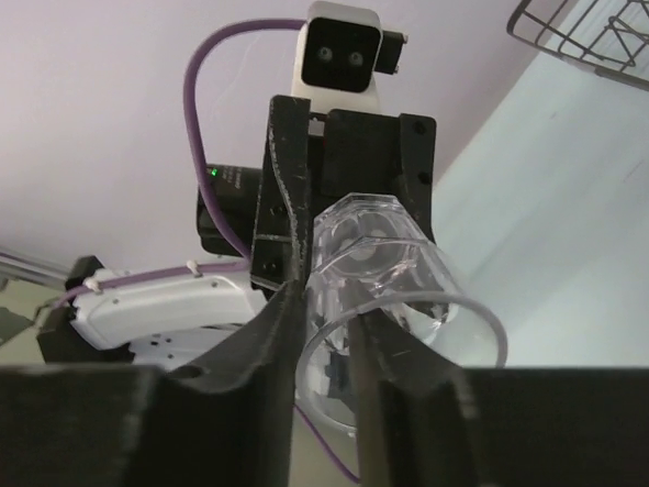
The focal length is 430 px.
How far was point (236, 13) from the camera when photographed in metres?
0.56

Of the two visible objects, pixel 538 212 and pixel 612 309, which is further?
pixel 538 212

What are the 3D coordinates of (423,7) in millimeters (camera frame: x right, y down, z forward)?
(136, -326, 584)

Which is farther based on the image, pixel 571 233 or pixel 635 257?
pixel 571 233

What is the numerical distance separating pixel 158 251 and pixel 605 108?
2.248 feet

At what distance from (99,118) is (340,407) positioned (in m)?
0.62

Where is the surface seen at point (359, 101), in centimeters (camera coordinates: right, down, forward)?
(2.2, -8.7, 26.3)

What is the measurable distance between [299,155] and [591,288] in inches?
12.68

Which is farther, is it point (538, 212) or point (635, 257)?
point (538, 212)

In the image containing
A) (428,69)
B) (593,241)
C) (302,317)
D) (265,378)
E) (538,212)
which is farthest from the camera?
(428,69)

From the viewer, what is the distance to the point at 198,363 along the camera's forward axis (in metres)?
0.08

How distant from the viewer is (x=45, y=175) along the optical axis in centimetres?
65.3

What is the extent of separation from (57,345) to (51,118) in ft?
1.24

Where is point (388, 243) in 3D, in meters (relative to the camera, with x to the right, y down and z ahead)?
(0.020, 0.000, 0.134)

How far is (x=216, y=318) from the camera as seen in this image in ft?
1.30

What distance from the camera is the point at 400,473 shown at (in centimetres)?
5.1

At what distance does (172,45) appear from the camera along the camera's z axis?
574 mm

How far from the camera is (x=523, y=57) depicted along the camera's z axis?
0.59 meters

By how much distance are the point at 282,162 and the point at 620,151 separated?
37.4cm

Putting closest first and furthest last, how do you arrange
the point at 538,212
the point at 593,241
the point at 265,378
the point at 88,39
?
the point at 265,378 < the point at 593,241 < the point at 538,212 < the point at 88,39

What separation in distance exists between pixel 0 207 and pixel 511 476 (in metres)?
0.83

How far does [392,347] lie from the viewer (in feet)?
0.29

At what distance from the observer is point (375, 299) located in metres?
0.11
